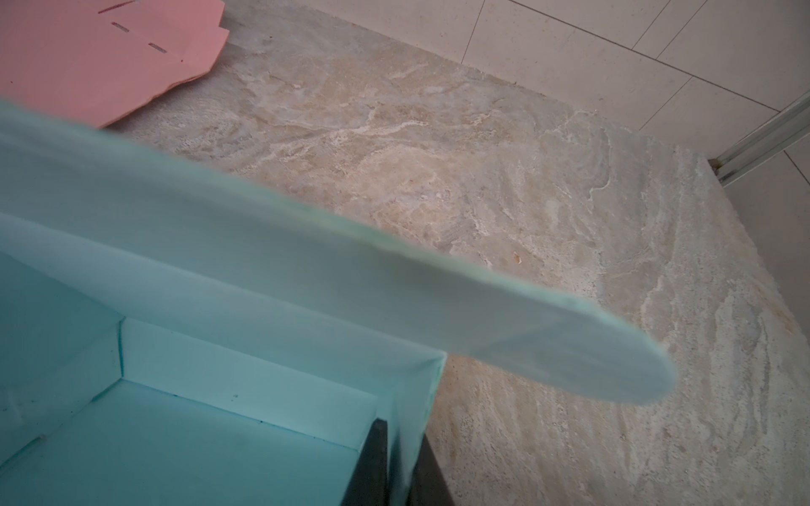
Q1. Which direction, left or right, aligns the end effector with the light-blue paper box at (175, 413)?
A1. left

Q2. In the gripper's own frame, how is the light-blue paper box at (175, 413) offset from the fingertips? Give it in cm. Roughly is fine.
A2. left 11, down 4, forward 4

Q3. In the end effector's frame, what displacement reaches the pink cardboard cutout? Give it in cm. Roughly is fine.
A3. left 27, up 14, forward 26

